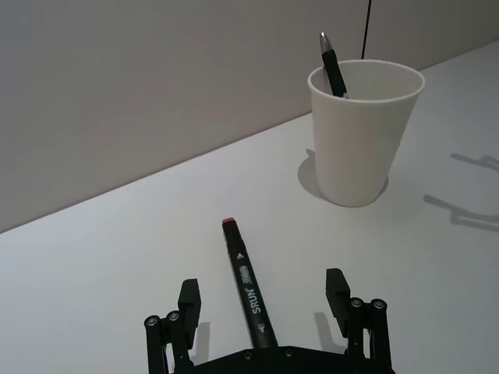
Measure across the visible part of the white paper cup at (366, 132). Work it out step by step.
Real size ≈ 12.7 cm
Endpoints: (366, 60), (366, 203)
Size in pixels = 203 - 60 = 143 px
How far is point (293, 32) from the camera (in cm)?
36.5
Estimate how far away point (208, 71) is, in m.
0.336
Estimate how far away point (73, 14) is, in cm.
25.0
